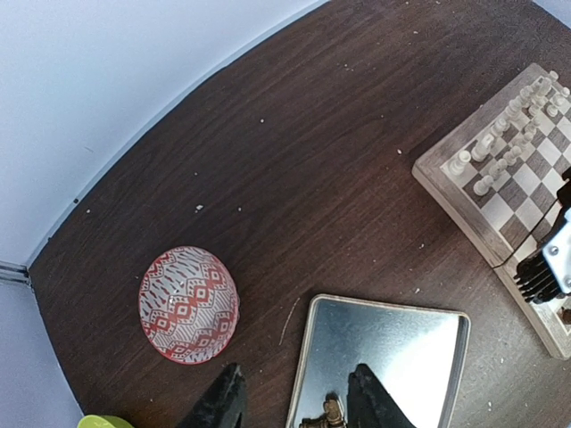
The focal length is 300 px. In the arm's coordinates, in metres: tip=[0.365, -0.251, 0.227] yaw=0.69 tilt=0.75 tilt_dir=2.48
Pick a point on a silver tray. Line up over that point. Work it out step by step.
Silver tray: pixel (413, 347)
Going straight down, the gripper lands at: (337, 336)
Gap right in the image ≈ 0.079 m
Gap up in the image ≈ -0.016 m
Image right, in the arm's axes = (cos(yaw), sin(yaw)) = (cos(0.69), sin(0.69)) = (0.771, 0.637)
Image up, in the arm's axes = (-sin(yaw), cos(yaw)) = (-0.637, 0.771)
Move = gap right × image right + gap up × image up = 0.079 × (0.771, 0.637) + (-0.016) × (-0.637, 0.771) = (0.071, 0.038) m
Target = tip + move = (0.365, -0.251) + (0.071, 0.038) = (0.436, -0.213) m
Length of the move = √(0.071² + 0.038²) = 0.081 m
Already lined up (within 0.02 m)? 0.081 ≥ 0.02, so no
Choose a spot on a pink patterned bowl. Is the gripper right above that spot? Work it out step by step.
Pink patterned bowl: pixel (189, 300)
Going straight down, the gripper lands at: (337, 336)
Gap right in the image ≈ -0.165 m
Gap up in the image ≈ 0.034 m
Image right, in the arm's axes = (cos(yaw), sin(yaw)) = (cos(0.69), sin(0.69)) = (0.771, 0.637)
Image up, in the arm's axes = (-sin(yaw), cos(yaw)) = (-0.637, 0.771)
Move = gap right × image right + gap up × image up = -0.165 × (0.771, 0.637) + 0.034 × (-0.637, 0.771) = (-0.149, -0.079) m
Target = tip + move = (0.365, -0.251) + (-0.149, -0.079) = (0.216, -0.330) m
Length of the move = √((-0.149)² + (-0.079)²) = 0.169 m
Lined up (within 0.02 m)? 0.169 ≥ 0.02, so no
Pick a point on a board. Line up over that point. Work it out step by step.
Board: pixel (508, 220)
Going straight down, the gripper lands at: (337, 336)
Gap right in the image ≈ 0.191 m
Gap up in the image ≈ 0.104 m
Image right, in the arm's axes = (cos(yaw), sin(yaw)) = (cos(0.69), sin(0.69)) = (0.771, 0.637)
Image up, in the arm's axes = (-sin(yaw), cos(yaw)) = (-0.637, 0.771)
Move = gap right × image right + gap up × image up = 0.191 × (0.771, 0.637) + 0.104 × (-0.637, 0.771) = (0.081, 0.202) m
Target = tip + move = (0.365, -0.251) + (0.081, 0.202) = (0.446, -0.049) m
Length of the move = √(0.081² + 0.202²) = 0.218 m
Already lined up (within 0.02 m)? 0.218 ≥ 0.02, so no
